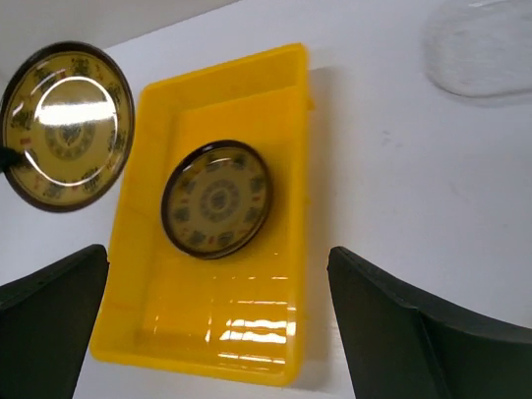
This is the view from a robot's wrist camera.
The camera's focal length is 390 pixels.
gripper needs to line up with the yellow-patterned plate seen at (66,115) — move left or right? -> Left.
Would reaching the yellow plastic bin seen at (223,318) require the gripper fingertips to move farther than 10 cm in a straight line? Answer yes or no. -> Yes.
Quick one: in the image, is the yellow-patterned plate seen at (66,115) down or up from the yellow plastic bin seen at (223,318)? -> Up.
